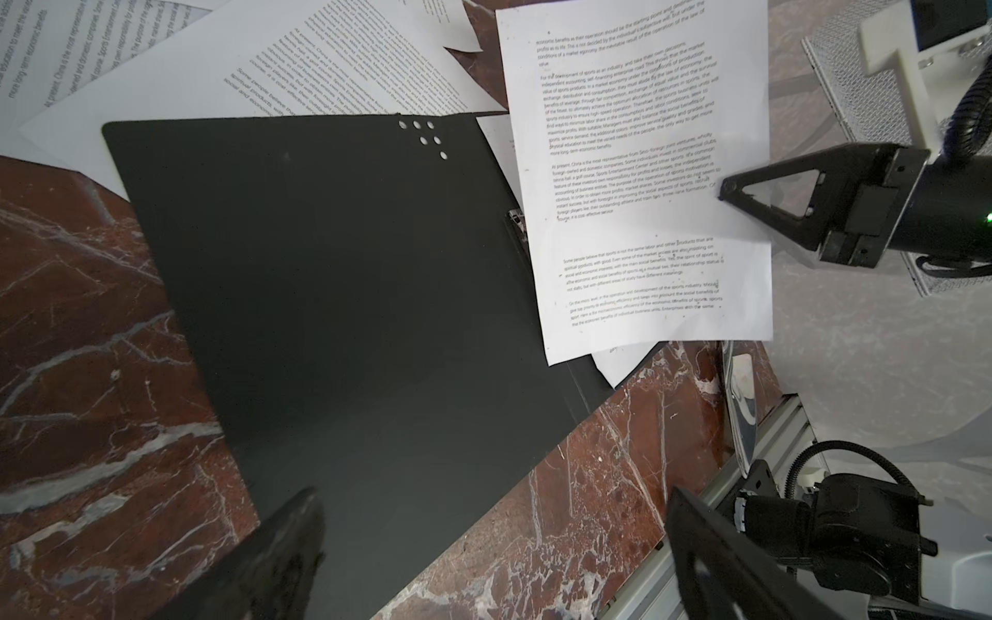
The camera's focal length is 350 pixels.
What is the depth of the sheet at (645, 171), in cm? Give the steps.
True span ≈ 20.0 cm
Opposite edges: (521, 186), (767, 158)
Apparent span = √((767 − 521)² + (186 − 158)²) = 248 px
Distance from the camera = focal length × true span / apparent span = 350 × 20.0 / 248 = 28.2 cm
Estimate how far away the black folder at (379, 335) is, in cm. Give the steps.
True span ≈ 30.8 cm
Opposite edges: (276, 117), (470, 525)
Apparent span = √((470 − 276)² + (525 − 117)²) = 452 px
Distance from the camera = focal length × true span / apparent span = 350 × 30.8 / 452 = 23.8 cm
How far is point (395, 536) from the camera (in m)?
0.22
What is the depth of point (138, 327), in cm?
18.4
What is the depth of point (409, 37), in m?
0.34
